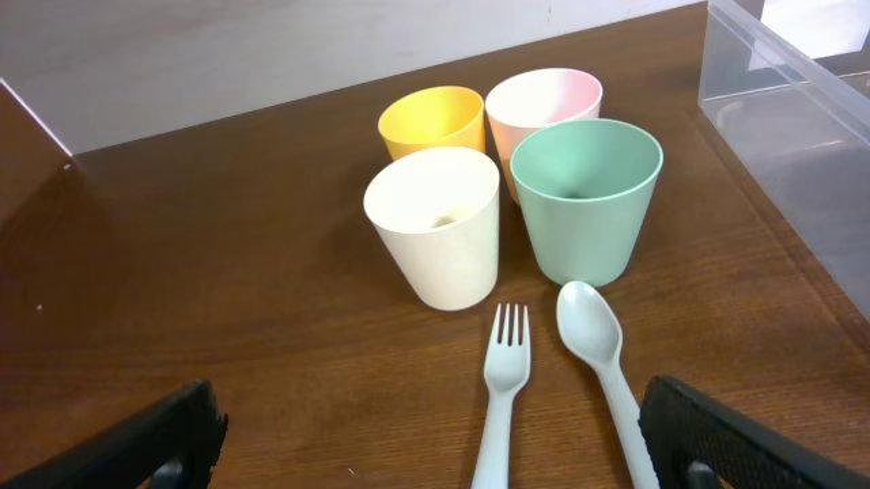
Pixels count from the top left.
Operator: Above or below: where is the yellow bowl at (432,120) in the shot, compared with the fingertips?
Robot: above
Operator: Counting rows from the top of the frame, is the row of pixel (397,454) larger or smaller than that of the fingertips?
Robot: larger
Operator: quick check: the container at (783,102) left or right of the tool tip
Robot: right
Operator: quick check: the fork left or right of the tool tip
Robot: right
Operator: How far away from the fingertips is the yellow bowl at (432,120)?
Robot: approx. 28.5 centimetres
